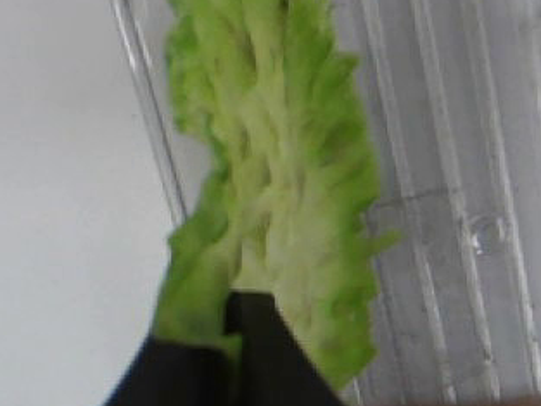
Q1. Less than 30cm from the camera: is that where the spot at pixel x=446, y=80 is?
A1. Yes.

Q2. What distance is the spot at pixel x=417, y=19 from the camera at?
A2. It's 19.8cm away.

Q3. Report the depth value at the spot at pixel x=493, y=0.
A3. The spot at pixel x=493, y=0 sits about 19.7cm away.

Q4. I'd like the distance from the camera to the spot at pixel x=365, y=50.
A4. It's roughly 20.0cm from the lens.

Q5. Estimate the camera's range to the spot at pixel x=178, y=177.
A5. It's 20.9cm away.

Q6. What's the depth to the spot at pixel x=158, y=175?
A6. The camera is 20.9cm from the spot at pixel x=158, y=175.

